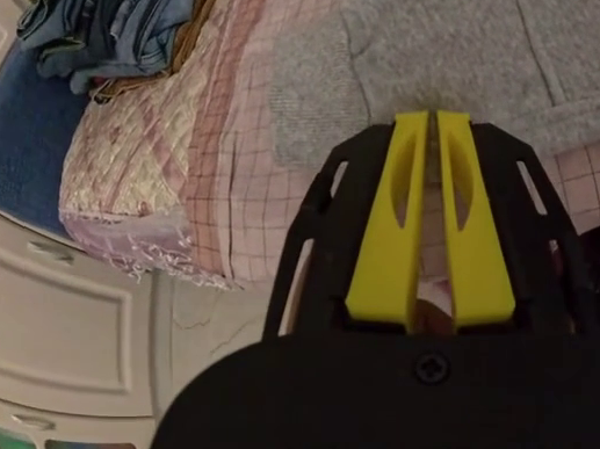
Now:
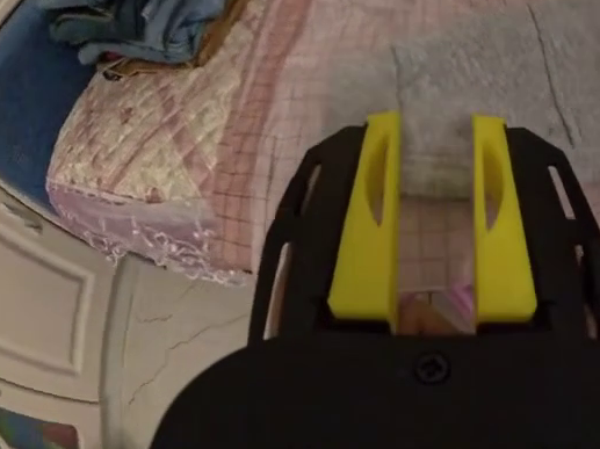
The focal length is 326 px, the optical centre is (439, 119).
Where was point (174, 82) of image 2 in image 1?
[153, 94]
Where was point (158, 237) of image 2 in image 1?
[153, 249]
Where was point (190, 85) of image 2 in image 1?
[167, 93]
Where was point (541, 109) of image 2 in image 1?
[513, 59]
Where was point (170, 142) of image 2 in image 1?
[150, 154]
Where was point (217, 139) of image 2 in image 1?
[187, 143]
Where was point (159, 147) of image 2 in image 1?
[142, 161]
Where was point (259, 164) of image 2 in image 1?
[221, 162]
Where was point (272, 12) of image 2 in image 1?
[235, 3]
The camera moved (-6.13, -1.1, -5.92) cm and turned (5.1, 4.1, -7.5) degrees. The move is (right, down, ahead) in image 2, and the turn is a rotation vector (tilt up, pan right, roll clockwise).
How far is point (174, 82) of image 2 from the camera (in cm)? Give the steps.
Same point in image 1: (153, 94)
Lens distortion: too large to triangulate
Depth ≈ 51.4 cm
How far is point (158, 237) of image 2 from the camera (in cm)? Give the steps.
Same point in image 1: (153, 249)
Lens distortion: too large to triangulate
Depth ≈ 38.3 cm
